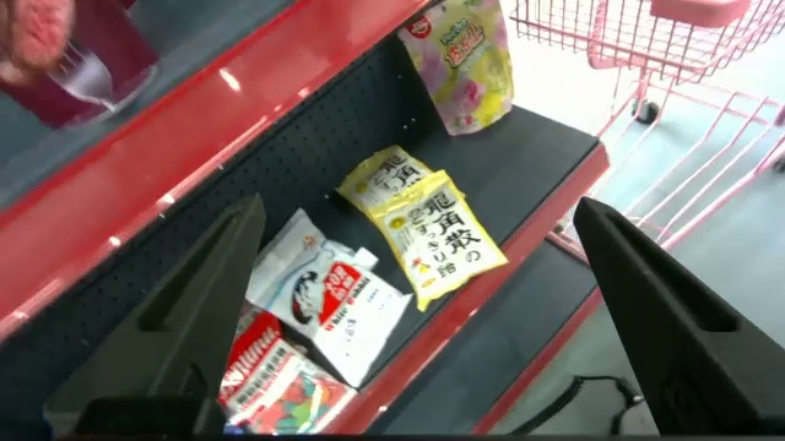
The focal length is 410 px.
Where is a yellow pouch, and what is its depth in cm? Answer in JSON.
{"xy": [445, 250], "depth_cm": 55.6}
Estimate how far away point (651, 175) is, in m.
1.14
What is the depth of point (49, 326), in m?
0.52
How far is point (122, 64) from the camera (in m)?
0.19
